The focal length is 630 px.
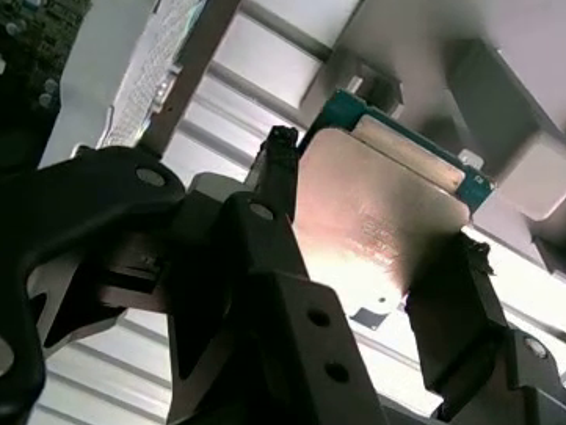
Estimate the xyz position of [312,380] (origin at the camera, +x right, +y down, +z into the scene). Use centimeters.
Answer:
(0.4, 2.0, 7.3)

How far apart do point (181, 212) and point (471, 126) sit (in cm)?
20.8

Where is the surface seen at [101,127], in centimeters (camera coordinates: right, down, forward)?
(-6.0, -2.8, 21.2)

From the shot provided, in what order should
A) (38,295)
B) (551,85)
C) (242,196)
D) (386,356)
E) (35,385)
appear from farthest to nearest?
(386,356), (551,85), (242,196), (38,295), (35,385)

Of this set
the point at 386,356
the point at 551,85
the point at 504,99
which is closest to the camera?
the point at 504,99

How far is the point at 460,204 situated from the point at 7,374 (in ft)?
0.356

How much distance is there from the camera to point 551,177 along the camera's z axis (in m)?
0.219

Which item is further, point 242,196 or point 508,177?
point 508,177

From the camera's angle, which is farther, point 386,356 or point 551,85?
point 386,356

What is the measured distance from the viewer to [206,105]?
0.371m

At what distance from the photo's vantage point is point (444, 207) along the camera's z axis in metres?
0.145

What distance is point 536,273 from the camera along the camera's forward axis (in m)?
0.410

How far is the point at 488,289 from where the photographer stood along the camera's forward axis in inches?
5.24

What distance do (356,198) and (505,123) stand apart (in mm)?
130

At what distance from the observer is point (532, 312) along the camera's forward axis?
425mm

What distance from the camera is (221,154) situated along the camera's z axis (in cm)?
38.5

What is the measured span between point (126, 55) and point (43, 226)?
109 mm

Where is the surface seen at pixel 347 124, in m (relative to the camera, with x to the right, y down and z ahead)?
(0.014, -0.019, 0.138)

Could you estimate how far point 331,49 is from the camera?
350 millimetres

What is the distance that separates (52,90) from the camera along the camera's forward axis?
34.4 centimetres

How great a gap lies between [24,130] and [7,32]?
53mm
